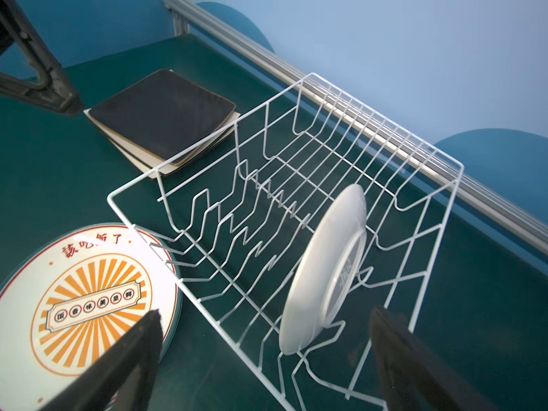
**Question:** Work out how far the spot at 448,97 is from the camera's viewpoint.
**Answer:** roughly 43.1 centimetres

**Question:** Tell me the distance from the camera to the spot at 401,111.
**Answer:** roughly 48.7 centimetres

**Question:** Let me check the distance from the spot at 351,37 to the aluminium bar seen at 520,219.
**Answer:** roughly 44.1 centimetres

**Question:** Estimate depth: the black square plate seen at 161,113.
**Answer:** roughly 42.5 centimetres

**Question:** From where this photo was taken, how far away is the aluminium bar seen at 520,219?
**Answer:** roughly 43.3 centimetres

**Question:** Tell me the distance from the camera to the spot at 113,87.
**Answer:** roughly 49.0 centimetres

